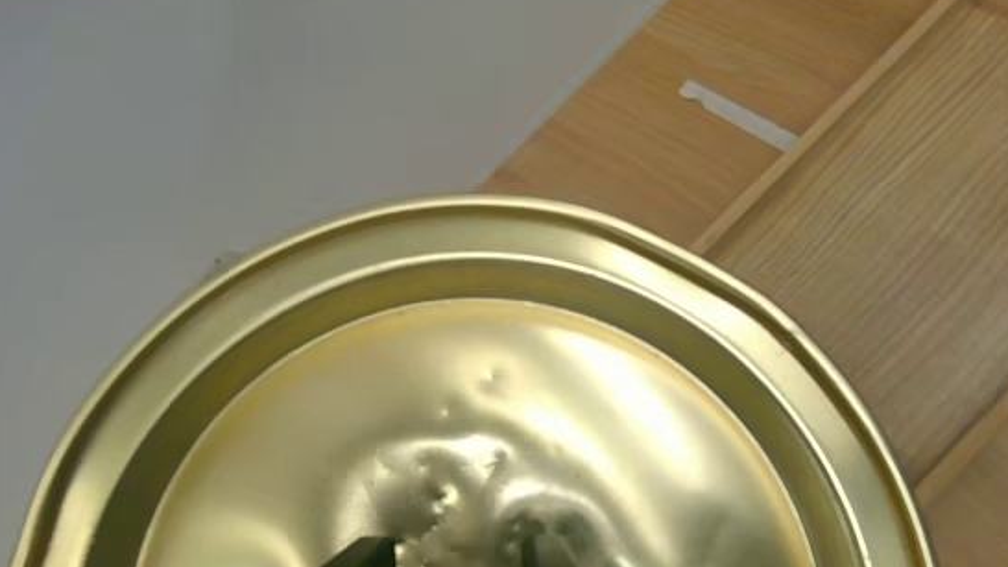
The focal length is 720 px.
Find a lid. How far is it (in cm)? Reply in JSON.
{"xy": [464, 375], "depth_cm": 14.2}
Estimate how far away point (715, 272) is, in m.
0.133
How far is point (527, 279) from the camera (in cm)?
13.9
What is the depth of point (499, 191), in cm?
44.2
